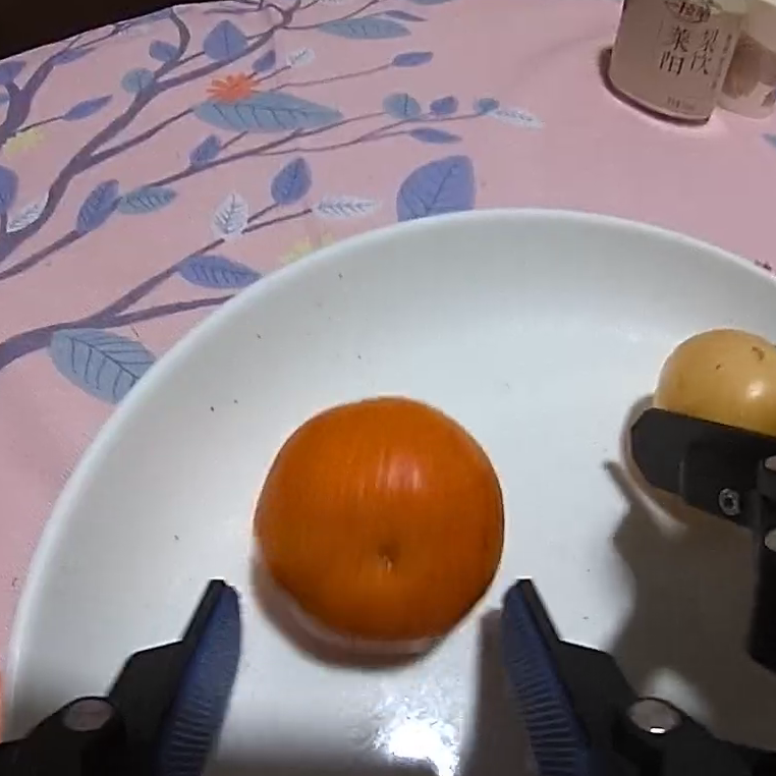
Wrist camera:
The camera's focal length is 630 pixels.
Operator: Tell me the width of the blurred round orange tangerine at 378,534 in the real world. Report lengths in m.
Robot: Just about 0.04 m.
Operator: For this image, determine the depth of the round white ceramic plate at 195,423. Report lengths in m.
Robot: Roughly 0.13 m.
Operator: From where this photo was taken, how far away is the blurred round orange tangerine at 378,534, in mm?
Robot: The blurred round orange tangerine at 378,534 sits about 95 mm away.
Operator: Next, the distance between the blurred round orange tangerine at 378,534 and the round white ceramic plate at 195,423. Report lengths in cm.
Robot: I get 6 cm.
